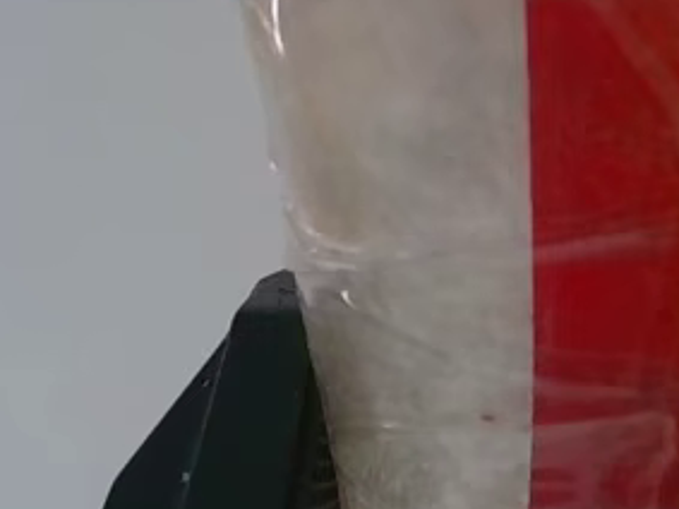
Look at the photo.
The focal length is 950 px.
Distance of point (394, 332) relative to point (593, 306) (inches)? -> Roughly 0.6 inches.
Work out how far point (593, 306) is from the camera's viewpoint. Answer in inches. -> Roughly 2.4 inches.
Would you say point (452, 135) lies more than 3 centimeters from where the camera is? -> Yes.
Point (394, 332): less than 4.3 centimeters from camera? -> No.
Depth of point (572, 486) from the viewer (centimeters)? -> Roughly 7.0 centimeters.
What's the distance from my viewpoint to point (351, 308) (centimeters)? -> Roughly 6.9 centimeters.
